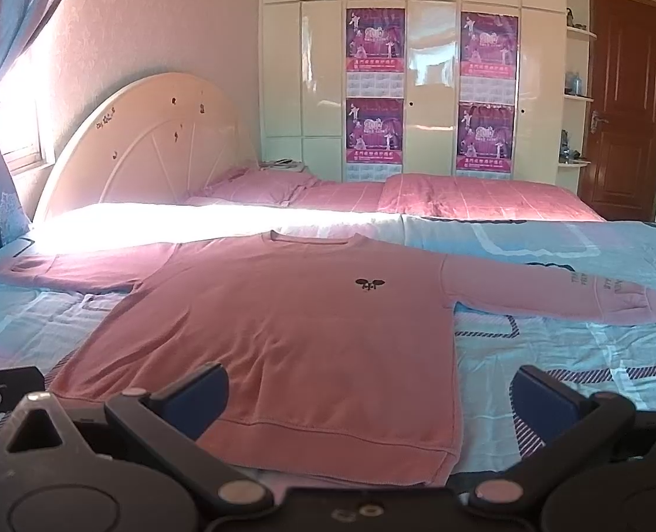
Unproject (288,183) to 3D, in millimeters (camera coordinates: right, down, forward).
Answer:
(-223, -457, 2399)

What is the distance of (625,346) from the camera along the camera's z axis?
18.87 inches

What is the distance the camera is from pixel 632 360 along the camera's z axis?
452 mm

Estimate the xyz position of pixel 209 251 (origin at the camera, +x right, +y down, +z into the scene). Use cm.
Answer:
(-22.9, -2.8, 82.9)

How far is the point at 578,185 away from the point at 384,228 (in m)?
2.947

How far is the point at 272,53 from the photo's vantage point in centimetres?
272.4

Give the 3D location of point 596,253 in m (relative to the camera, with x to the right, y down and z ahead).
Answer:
(0.518, -0.025, 0.738)

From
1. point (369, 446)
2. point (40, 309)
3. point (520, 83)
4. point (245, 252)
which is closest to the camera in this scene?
point (369, 446)

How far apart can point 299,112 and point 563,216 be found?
1908 mm

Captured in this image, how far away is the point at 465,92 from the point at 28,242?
264.2 centimetres

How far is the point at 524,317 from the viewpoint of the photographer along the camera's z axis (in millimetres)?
572

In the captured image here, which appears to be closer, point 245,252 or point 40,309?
point 40,309

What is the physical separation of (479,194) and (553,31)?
4.958 ft

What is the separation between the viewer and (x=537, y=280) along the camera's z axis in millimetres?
664

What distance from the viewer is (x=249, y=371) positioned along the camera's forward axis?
0.501m

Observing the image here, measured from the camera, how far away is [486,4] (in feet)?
7.754

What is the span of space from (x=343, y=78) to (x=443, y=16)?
2.579 feet

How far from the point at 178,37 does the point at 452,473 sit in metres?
2.126

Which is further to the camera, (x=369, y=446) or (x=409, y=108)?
(x=409, y=108)

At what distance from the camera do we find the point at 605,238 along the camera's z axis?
0.811 m

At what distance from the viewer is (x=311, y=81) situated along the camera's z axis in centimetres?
277.8

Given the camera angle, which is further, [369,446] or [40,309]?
[40,309]

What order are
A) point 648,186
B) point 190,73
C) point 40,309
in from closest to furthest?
point 40,309, point 190,73, point 648,186
